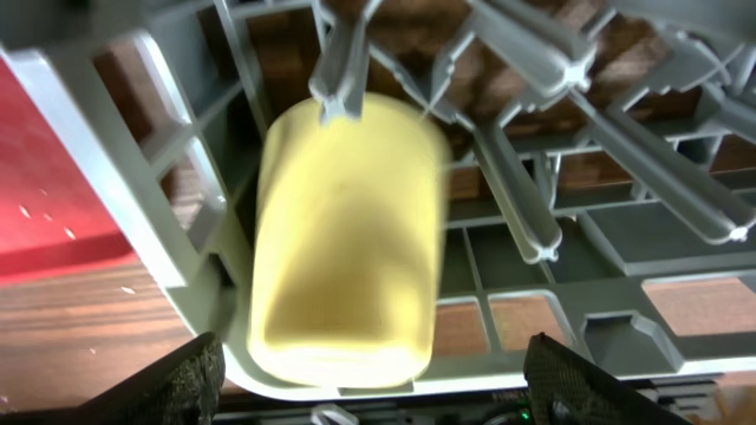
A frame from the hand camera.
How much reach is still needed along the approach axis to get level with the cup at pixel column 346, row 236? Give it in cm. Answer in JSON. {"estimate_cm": 3.0}
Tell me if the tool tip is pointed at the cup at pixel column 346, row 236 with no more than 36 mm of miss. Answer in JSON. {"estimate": true}
